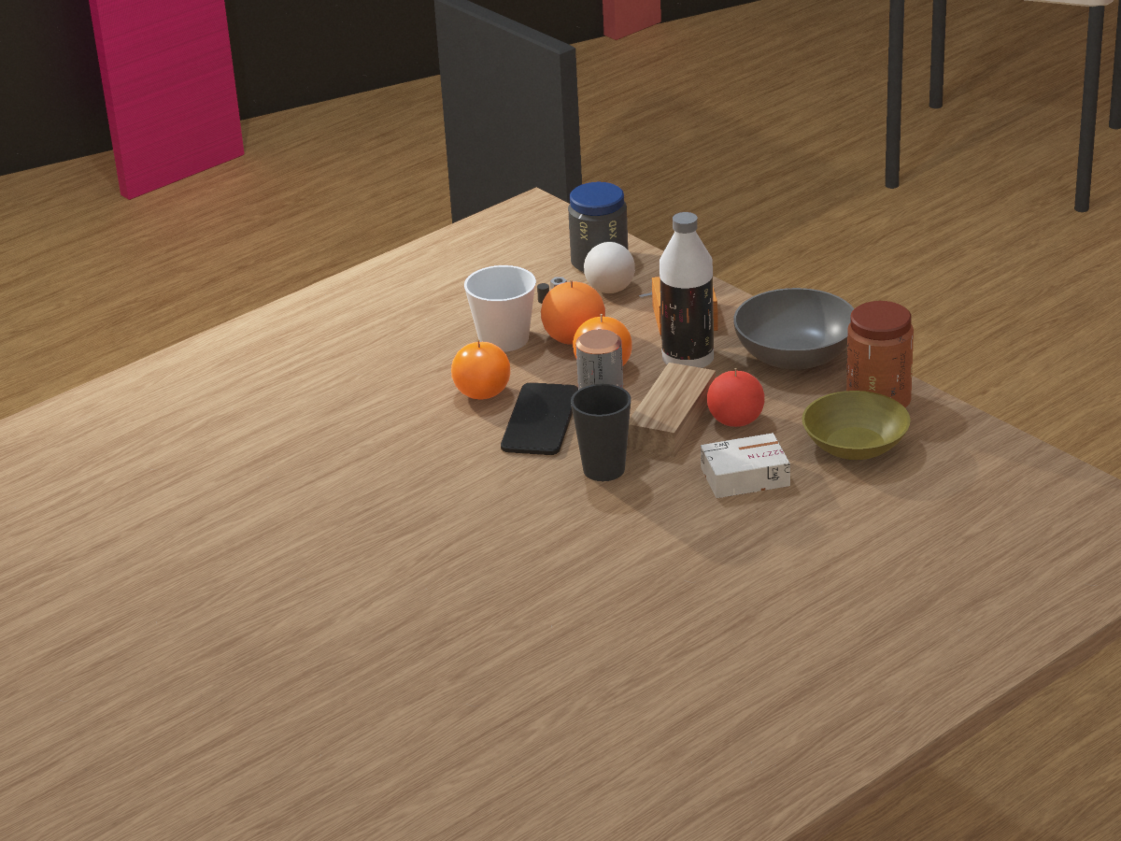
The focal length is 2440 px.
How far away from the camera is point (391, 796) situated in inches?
93.65

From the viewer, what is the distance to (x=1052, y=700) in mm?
3529

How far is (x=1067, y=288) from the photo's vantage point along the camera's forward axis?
4.52m

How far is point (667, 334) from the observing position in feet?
9.86

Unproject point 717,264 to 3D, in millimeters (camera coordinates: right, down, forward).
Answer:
(301, -297, 4658)

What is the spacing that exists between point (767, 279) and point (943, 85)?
32.66 inches

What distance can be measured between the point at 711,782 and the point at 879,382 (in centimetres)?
68.1

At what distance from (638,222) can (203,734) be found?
8.212ft

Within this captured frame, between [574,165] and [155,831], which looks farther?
[574,165]

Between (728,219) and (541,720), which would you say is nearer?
(541,720)

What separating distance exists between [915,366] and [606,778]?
2.06 meters

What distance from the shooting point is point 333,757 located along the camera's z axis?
2.43 metres

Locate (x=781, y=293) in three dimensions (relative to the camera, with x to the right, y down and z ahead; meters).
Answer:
(0.279, -0.160, 3.073)

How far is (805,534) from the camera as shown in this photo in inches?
106.80

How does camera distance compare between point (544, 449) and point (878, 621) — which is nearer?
point (878, 621)

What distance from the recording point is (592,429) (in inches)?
109.22

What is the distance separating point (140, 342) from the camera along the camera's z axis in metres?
4.52
